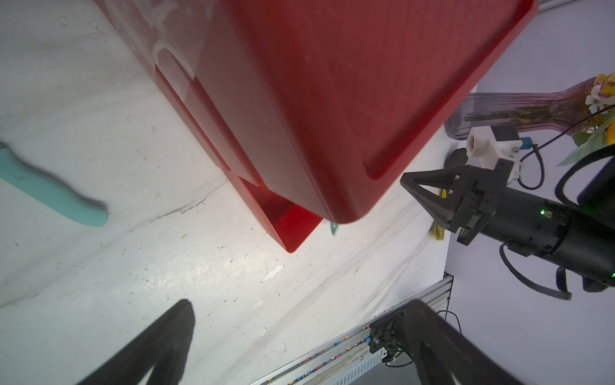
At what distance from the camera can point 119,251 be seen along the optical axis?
22.0 cm

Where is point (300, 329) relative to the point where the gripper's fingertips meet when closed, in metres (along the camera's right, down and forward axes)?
(-0.004, 0.176, 0.280)

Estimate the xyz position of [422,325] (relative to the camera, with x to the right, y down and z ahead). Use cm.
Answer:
(4.7, 4.9, 8.4)

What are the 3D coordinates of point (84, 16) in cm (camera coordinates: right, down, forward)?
(-18.4, -13.7, 18.1)

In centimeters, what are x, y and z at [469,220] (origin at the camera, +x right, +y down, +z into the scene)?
(19.3, 3.3, 24.9)

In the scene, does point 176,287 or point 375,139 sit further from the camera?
point 176,287

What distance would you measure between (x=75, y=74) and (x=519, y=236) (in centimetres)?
45.2

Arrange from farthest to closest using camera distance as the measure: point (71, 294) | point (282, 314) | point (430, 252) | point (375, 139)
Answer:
point (430, 252), point (282, 314), point (71, 294), point (375, 139)

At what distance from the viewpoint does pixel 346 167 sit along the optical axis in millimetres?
66

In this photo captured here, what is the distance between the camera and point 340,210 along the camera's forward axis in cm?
7.1

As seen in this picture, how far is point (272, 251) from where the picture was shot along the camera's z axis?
1.048 ft

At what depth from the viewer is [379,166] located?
7.8cm

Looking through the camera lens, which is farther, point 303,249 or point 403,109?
point 303,249

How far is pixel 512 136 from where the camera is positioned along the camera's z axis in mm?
278

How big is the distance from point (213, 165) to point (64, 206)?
0.129 m

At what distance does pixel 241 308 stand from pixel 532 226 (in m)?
0.357

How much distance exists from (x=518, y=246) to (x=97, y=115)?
0.442 m

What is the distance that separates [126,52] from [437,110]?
260 millimetres

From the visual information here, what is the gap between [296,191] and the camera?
8.8 centimetres

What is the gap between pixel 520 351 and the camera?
1.940 feet

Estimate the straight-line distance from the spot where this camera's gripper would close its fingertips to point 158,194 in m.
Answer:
0.210

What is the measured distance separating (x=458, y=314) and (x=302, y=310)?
0.642 m

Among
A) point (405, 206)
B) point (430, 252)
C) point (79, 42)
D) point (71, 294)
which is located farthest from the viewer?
point (430, 252)

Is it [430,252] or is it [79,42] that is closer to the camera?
[79,42]

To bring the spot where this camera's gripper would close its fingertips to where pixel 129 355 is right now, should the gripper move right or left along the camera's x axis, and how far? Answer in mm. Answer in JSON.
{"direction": "left", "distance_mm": 53}

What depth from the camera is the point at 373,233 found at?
446 mm

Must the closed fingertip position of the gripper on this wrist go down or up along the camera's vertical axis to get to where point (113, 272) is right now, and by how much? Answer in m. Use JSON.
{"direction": "down", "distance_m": 0.029}
